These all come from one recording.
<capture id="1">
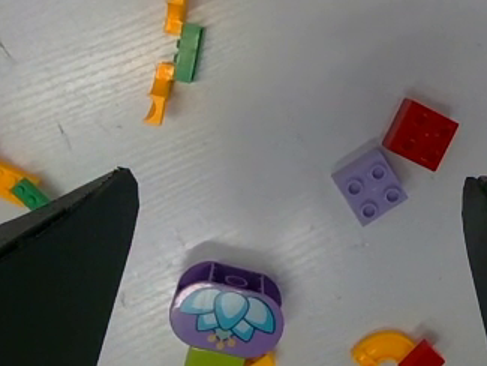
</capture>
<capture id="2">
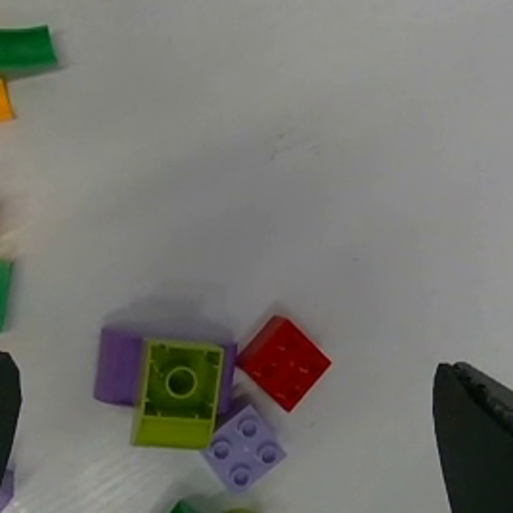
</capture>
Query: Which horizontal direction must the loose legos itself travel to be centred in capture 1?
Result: left
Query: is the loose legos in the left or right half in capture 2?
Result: left
